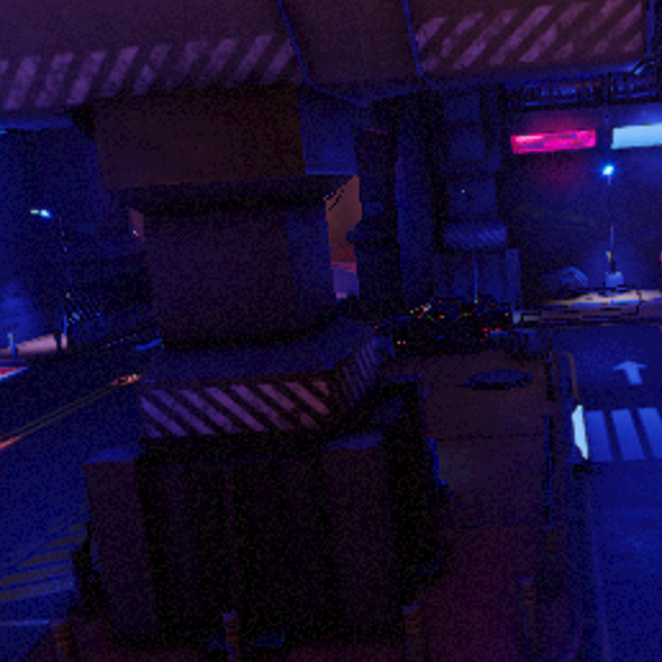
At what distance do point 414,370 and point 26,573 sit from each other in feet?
45.6

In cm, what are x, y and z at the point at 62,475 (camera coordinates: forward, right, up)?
(2146, -609, -347)

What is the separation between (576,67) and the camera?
1046 cm

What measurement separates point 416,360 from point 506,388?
5646 millimetres

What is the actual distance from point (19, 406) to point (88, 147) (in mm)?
17531

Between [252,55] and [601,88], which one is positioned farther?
[601,88]

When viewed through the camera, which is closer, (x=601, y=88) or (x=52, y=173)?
(x=601, y=88)

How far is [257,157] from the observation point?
11124 millimetres

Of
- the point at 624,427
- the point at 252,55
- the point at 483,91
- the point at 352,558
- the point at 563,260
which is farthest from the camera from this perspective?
the point at 563,260

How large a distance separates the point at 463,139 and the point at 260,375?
26.2 metres

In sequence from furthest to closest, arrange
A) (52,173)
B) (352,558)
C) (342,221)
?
(342,221), (52,173), (352,558)

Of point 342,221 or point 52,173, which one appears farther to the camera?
point 342,221

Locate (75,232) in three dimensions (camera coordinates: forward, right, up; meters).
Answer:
(44.09, -11.93, 4.86)

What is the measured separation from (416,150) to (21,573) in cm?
2671

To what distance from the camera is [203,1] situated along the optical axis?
32.9ft

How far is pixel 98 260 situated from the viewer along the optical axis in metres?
43.4

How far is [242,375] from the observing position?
11771 millimetres

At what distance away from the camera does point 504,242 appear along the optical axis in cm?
3638

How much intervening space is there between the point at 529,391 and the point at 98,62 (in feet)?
49.9

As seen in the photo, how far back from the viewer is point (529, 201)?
38799mm

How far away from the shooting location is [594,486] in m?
15.8

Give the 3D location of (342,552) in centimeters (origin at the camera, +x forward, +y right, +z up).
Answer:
(1132, 25, -301)

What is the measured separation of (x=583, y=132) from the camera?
36.7 m
